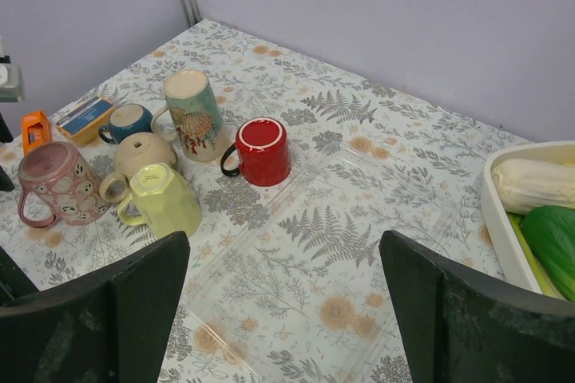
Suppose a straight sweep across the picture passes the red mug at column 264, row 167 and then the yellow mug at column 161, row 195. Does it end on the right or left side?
Left
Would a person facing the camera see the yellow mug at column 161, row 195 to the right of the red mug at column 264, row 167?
Yes
